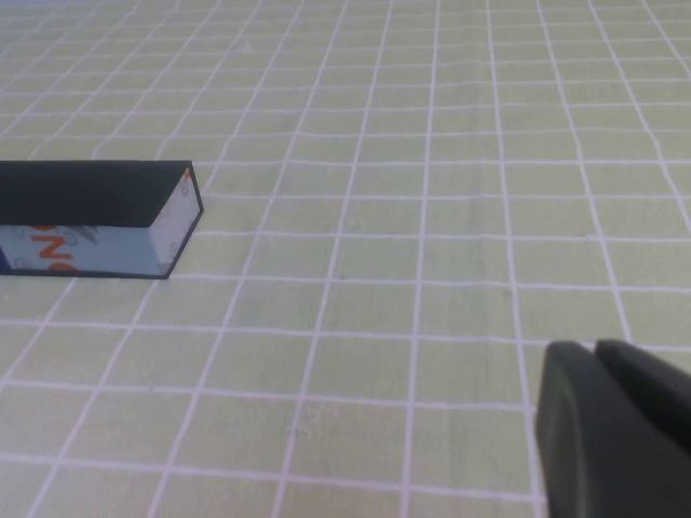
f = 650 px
- What's the 3D distance pixel (x=263, y=124) to pixel (x=429, y=103) (centimetres)?
- 13.8 cm
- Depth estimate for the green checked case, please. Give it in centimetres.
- I'd need a view that shows the green checked case, and this one doesn't.
